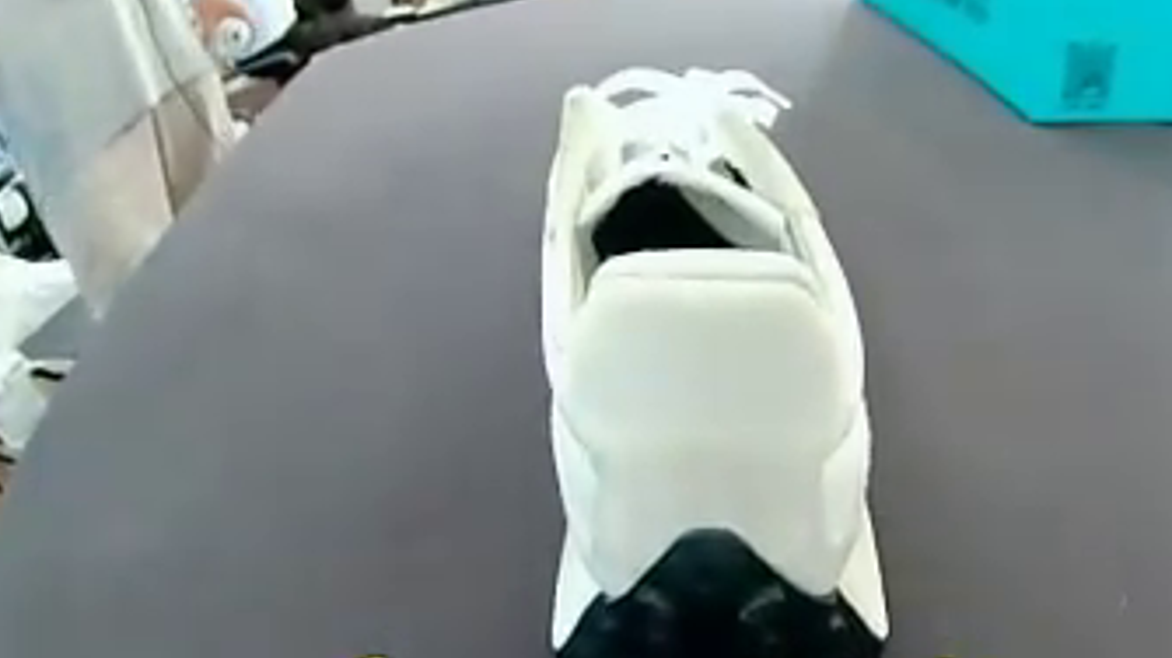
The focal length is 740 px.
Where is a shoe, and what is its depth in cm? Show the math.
Position in the image: (697, 393)
Edge pixels: (550, 405), (864, 395)
Apparent size = sqrt((864 - 550)^2 + (405 - 395)^2) = 314 px
True size: about 5.5 cm
Depth = focal length * true size / apparent size = 740 * 5.5 / 314 = 13.0 cm
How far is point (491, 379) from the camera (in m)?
0.293
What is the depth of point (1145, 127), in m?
0.409
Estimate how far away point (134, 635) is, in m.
0.216
